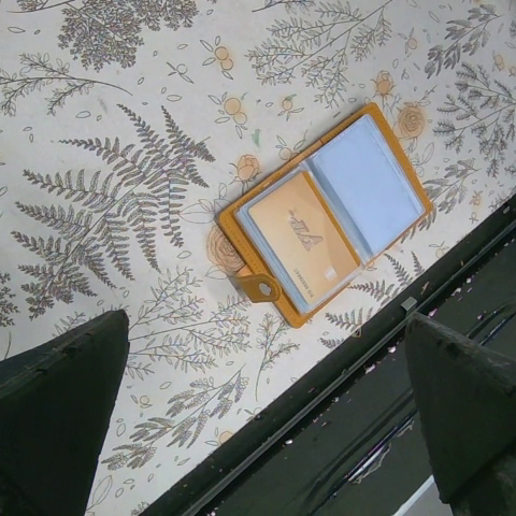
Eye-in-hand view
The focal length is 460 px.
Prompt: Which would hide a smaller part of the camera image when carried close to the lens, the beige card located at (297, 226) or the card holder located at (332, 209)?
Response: the beige card

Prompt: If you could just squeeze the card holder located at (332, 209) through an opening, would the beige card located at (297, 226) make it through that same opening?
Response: yes

